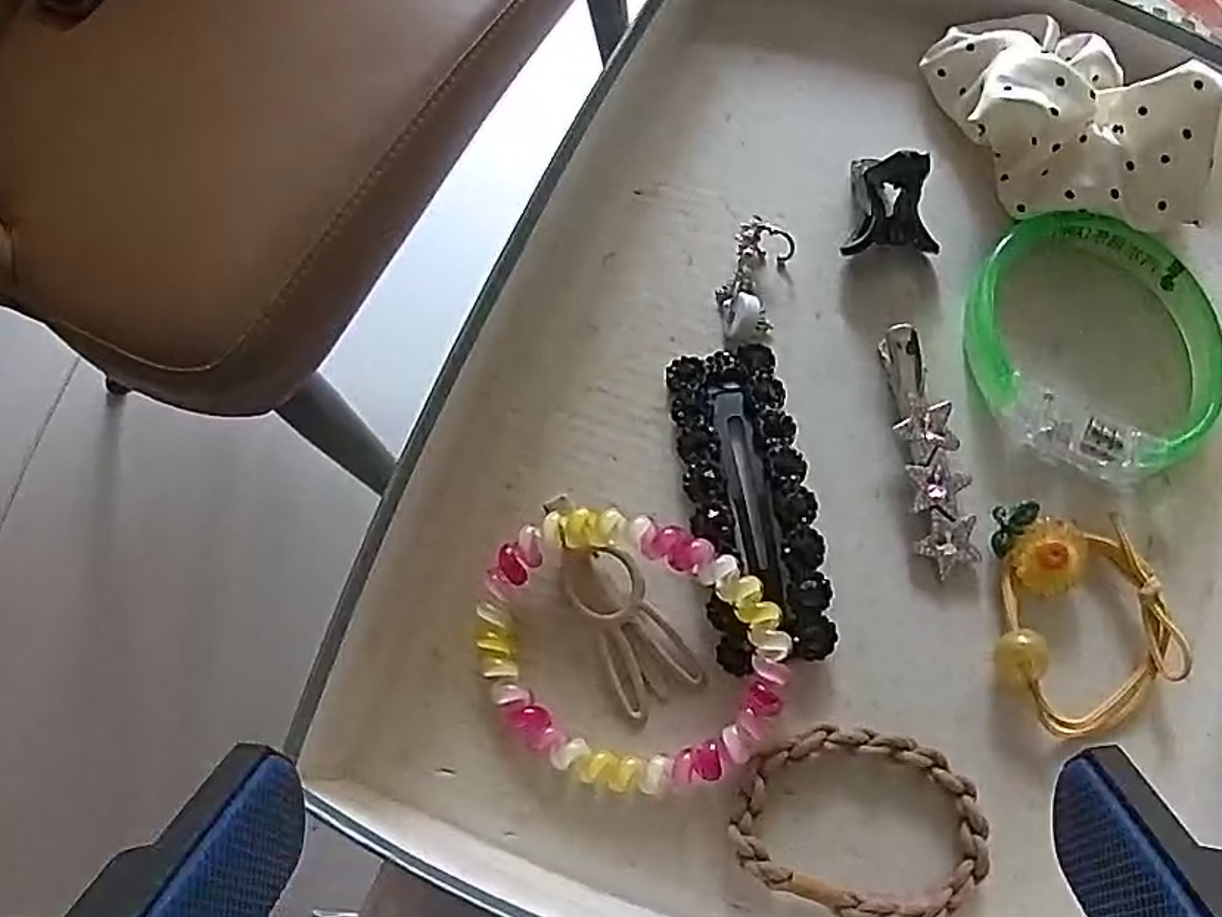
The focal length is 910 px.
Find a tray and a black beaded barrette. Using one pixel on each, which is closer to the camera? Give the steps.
Tray: pixel (771, 52), depth ≈ 26.4 cm
Black beaded barrette: pixel (746, 478), depth ≈ 21.5 cm
Compare the depths: 21.5 < 26.4
Answer: black beaded barrette
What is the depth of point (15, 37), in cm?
47.0
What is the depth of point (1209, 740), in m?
0.200
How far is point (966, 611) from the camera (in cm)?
21.1
